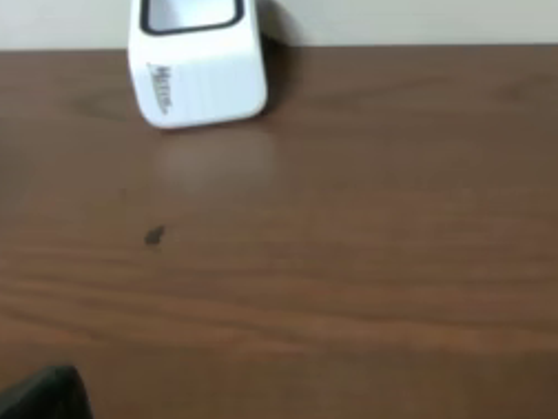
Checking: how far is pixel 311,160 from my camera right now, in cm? Roughly 46.3 cm.
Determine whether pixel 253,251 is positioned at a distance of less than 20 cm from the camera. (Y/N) N.
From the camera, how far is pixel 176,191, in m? Approximately 0.459 m.
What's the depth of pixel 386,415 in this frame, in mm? Roughly 293 mm.
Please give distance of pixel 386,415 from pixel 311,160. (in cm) roughly 20.6 cm
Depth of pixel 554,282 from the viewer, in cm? Around 33.1 cm.
